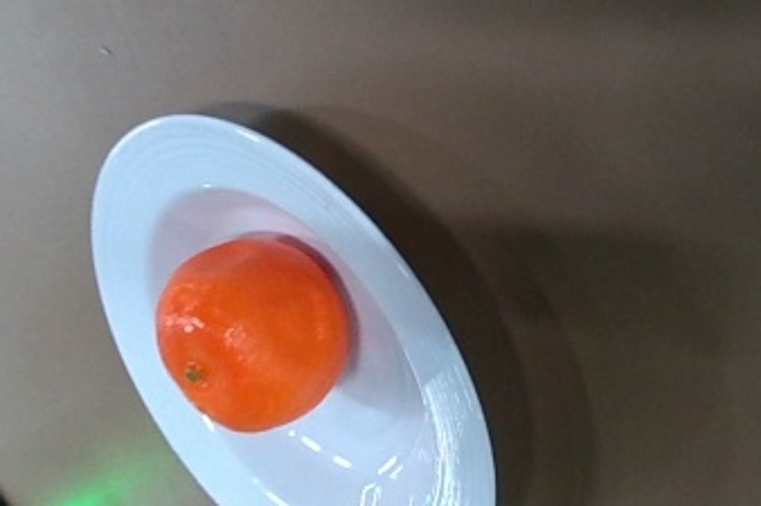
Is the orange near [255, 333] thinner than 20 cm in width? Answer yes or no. Yes
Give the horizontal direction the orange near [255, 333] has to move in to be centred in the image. Right
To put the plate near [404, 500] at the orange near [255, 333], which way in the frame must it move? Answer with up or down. Up
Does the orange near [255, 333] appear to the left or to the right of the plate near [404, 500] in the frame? Left
